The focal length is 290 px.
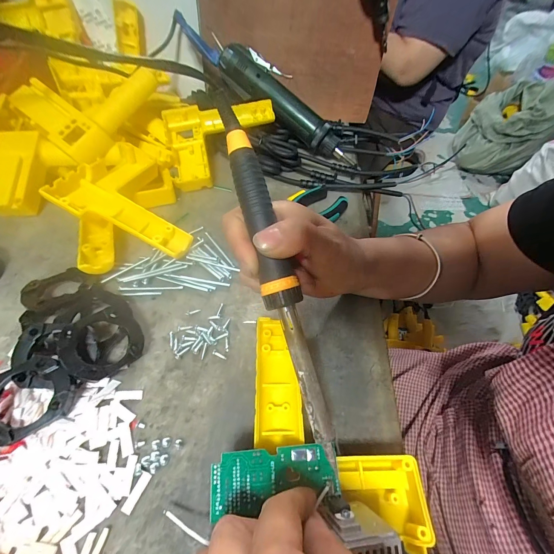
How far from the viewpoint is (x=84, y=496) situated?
0.19 meters

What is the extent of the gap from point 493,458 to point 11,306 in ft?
1.61

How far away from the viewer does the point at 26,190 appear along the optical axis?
0.34 m

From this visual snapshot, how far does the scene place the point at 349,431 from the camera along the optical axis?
0.724ft

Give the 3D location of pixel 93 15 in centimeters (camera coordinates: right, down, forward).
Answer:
(-27.2, -38.9, 43.2)

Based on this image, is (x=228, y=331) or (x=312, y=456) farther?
(x=228, y=331)

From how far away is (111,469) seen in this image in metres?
0.20

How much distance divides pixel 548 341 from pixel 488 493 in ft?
0.55

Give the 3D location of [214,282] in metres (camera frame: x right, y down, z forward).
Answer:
(-0.064, 0.006, 0.297)

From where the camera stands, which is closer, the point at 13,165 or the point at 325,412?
the point at 325,412

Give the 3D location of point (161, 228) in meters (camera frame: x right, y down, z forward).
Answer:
(-0.122, -0.051, 0.307)

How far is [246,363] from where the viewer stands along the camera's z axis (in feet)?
0.82

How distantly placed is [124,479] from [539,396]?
0.30m

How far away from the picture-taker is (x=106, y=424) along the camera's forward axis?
0.21 metres

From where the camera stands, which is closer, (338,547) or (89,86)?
(338,547)

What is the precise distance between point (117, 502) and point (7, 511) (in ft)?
0.22

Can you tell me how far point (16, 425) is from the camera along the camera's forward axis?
208 mm

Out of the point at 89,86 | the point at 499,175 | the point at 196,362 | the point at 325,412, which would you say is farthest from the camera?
the point at 499,175

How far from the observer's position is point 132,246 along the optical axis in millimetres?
327

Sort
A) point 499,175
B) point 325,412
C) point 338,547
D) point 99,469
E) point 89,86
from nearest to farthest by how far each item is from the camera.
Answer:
point 338,547
point 325,412
point 99,469
point 89,86
point 499,175

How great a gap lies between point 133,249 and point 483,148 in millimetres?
2131

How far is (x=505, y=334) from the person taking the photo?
44.42 inches

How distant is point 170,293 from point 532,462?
318mm
